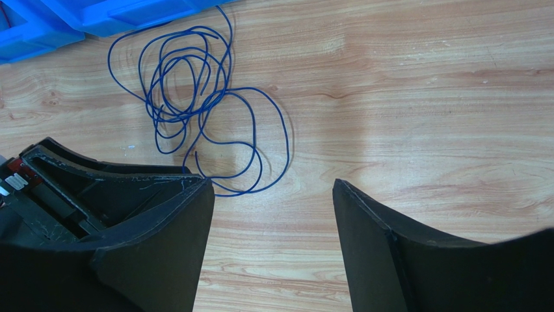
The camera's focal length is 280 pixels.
1. From the wrist camera view, is the blue bin near 37,32 on the gripper's left side?
yes
2. Where along the depth axis is the blue bin near 37,32, counting from the camera?
260 mm
